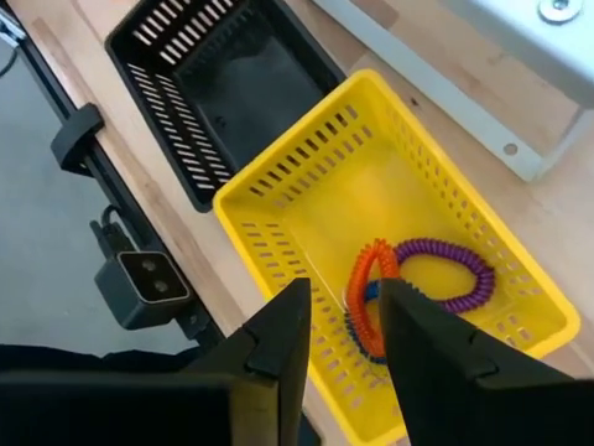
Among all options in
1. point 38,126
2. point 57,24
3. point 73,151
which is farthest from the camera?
point 38,126

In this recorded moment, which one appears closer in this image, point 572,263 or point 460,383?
point 460,383

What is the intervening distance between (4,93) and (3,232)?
621 millimetres

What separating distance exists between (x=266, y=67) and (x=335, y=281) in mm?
161

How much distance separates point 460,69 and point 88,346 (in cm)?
159.9

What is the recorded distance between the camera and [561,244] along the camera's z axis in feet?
0.685

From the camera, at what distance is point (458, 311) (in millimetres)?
217

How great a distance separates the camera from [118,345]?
4.659 ft

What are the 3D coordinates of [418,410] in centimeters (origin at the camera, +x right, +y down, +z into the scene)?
(2.4, 3.6, 7.7)

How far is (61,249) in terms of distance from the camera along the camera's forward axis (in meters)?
1.569

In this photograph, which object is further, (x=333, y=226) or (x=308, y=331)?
(x=333, y=226)

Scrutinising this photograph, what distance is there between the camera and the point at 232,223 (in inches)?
8.86

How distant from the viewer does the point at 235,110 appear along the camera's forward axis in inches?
11.73

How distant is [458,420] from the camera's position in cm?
6.1

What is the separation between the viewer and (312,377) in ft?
0.649

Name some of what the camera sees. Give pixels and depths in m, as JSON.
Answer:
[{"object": "yellow basket", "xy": [281, 223], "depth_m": 0.269}]

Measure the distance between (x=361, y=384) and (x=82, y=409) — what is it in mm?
203

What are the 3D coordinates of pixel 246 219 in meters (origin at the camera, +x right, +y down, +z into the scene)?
(-0.029, -0.002, 0.238)
